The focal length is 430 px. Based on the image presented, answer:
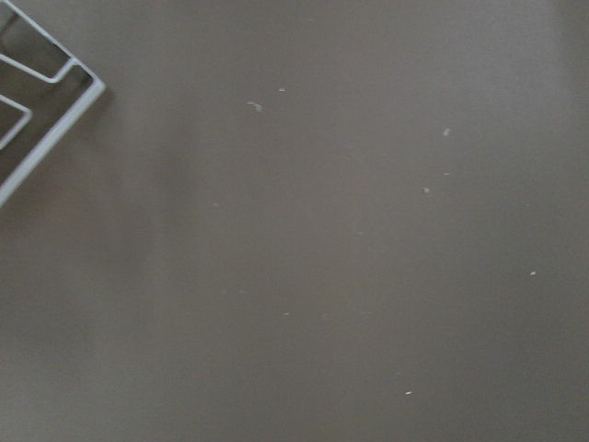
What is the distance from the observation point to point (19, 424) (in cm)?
33.9

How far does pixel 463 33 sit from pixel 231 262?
0.278 meters

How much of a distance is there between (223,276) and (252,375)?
0.274 feet

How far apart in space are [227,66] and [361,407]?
302 mm

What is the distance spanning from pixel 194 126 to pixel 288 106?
0.080 m

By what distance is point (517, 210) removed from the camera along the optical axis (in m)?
0.363

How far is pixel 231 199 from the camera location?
35.3cm

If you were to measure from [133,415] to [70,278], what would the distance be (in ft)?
0.398

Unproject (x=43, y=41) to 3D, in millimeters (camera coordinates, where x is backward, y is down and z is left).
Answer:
(-350, -149, 206)

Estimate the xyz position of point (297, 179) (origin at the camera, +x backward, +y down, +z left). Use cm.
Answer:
(-35.6, -3.7, -0.2)

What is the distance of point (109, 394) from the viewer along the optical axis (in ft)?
1.124

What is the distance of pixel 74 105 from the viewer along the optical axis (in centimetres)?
34.9

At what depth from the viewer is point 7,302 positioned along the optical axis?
1.120 ft

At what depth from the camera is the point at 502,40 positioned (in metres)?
0.369

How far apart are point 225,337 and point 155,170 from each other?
5.80 inches

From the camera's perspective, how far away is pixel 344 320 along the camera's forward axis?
35.3cm

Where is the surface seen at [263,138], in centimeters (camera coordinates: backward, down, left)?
(-35.6, -7.1, 2.6)

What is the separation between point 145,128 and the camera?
352 millimetres

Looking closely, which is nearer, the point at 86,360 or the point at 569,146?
the point at 86,360
